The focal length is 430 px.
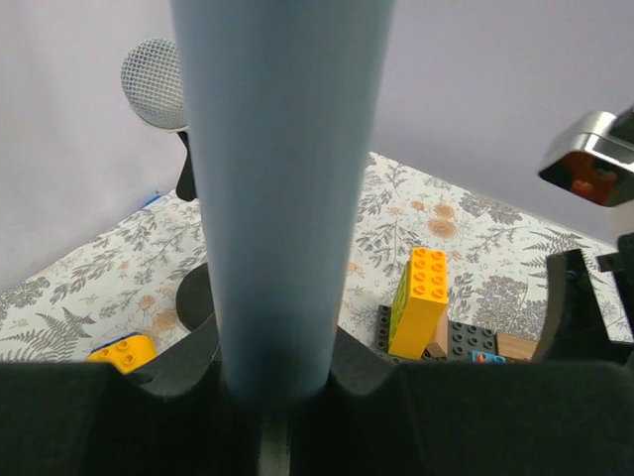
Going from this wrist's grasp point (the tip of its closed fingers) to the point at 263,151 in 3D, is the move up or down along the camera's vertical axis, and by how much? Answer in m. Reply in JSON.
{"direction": "up", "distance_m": 0.029}

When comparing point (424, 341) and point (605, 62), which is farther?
point (605, 62)

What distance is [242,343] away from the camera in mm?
67

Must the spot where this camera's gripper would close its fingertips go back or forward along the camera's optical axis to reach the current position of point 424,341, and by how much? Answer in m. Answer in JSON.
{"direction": "forward", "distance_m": 0.279}

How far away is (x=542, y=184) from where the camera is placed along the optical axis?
0.694 meters

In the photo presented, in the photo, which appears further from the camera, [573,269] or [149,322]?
[149,322]

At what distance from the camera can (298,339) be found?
6.6cm

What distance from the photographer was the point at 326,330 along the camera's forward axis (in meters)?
0.069

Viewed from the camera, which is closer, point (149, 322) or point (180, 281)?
point (149, 322)

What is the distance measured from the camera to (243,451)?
0.286 feet

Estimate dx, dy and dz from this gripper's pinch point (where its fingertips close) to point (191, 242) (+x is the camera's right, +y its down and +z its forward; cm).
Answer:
(-15.3, -1.4, 41.1)

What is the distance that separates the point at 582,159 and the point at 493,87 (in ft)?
1.665

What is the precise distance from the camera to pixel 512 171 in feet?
2.325

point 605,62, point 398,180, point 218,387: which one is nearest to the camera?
point 218,387

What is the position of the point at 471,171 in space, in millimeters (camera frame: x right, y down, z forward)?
(259, -113, 746)

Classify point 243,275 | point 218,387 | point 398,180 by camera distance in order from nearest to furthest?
point 243,275 < point 218,387 < point 398,180

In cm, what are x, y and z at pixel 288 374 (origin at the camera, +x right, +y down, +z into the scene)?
(-0.5, 2.3, 7.1)

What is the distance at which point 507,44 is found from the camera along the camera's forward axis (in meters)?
0.618

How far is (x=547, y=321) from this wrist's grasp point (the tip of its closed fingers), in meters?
0.165

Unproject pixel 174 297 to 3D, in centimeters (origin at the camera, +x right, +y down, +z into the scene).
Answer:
(-16.9, 7.0, 49.1)

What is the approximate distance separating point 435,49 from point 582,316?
1.832 ft

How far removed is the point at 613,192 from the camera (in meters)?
0.216

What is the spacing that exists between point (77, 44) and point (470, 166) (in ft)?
1.981

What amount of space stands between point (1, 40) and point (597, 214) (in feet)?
2.587

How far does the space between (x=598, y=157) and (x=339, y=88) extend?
0.201 m

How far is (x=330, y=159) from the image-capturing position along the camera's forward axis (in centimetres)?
4.7

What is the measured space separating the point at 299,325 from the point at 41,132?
495 millimetres
